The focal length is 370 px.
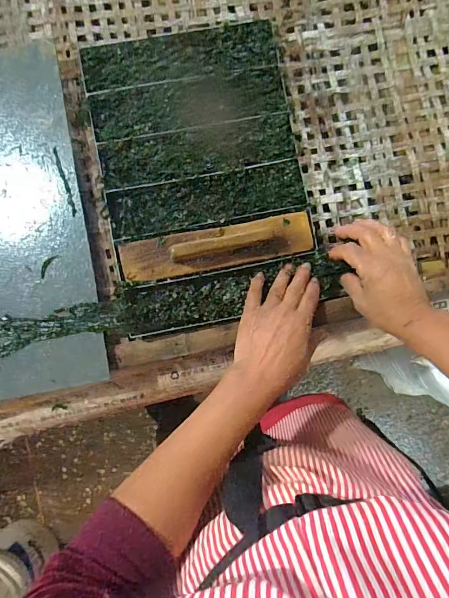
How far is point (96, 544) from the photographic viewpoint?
0.267 meters

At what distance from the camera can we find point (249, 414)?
368mm

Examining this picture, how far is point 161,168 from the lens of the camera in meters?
0.458

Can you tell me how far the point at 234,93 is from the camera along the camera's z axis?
46.9cm

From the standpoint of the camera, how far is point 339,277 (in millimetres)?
463

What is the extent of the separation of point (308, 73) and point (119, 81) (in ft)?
0.808

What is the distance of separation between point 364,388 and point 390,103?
3.418ft

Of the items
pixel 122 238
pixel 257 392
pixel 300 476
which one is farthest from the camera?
pixel 122 238

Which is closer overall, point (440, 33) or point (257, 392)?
point (257, 392)

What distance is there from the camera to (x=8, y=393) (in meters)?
0.461

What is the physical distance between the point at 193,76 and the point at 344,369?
1.104 meters

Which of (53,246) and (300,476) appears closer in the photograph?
(300,476)

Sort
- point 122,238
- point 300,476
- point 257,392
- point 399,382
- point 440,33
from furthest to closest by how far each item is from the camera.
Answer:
point 399,382, point 440,33, point 122,238, point 257,392, point 300,476

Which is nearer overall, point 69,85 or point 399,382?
point 69,85

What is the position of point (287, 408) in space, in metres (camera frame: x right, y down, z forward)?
(0.120, 0.209, 0.704)

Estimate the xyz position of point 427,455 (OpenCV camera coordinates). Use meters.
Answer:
(0.728, 0.560, 1.327)

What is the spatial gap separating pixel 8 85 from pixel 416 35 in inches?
20.71

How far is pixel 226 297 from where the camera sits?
1.514 feet

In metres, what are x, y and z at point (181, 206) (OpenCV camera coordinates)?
(-0.053, -0.113, 0.456)

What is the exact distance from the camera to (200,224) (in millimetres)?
455

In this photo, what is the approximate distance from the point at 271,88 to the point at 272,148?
0.078 metres

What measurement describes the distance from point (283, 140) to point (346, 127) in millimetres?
94

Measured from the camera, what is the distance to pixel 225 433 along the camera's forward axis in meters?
0.349
